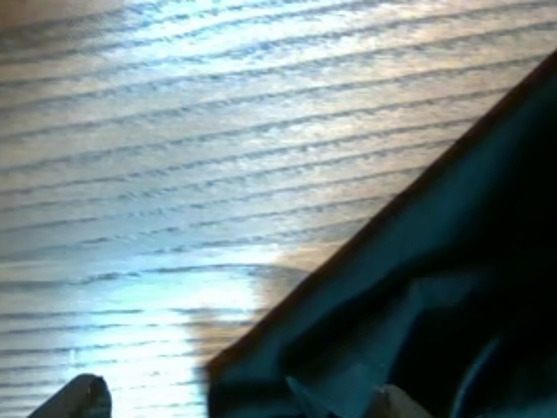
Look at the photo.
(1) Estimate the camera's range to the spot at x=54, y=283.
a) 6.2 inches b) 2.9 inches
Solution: a
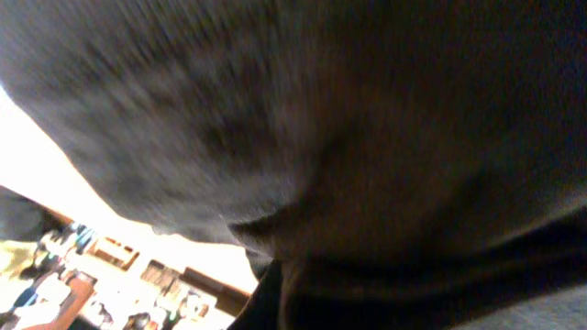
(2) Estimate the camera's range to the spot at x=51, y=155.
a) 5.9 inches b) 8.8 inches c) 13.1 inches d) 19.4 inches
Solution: b
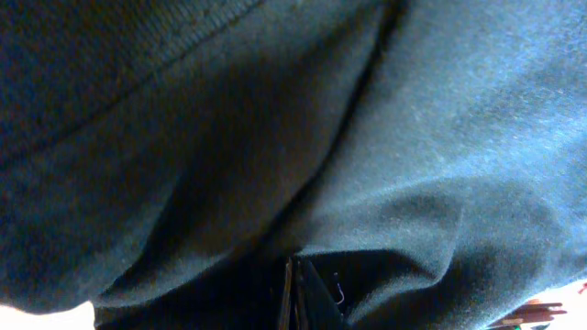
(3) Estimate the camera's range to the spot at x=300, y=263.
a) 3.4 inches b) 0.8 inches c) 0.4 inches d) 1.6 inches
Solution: a
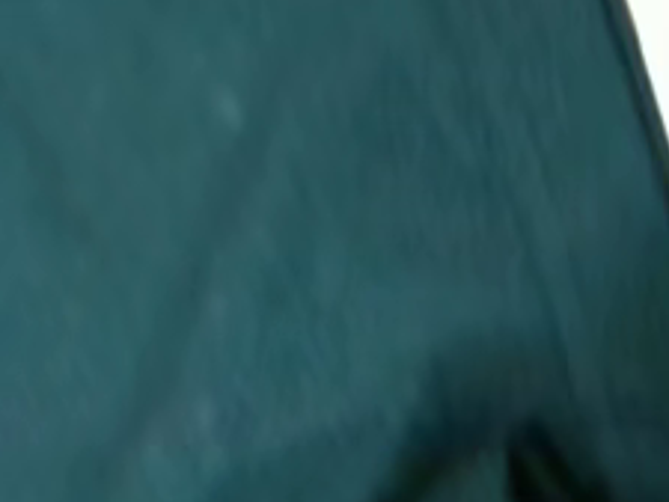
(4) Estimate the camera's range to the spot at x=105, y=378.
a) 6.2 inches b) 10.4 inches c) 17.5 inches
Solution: a
